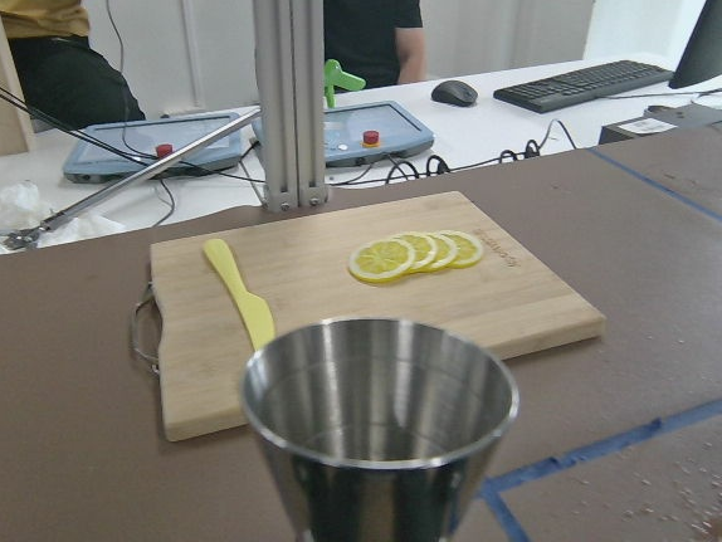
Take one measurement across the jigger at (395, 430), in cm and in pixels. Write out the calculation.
Real size ≈ 5.3 cm
Opposite edges: (253, 430), (506, 430)
Size in the image = 506 − 253 = 253 px
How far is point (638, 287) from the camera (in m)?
0.505
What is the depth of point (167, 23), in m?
2.309
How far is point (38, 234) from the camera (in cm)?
79.9
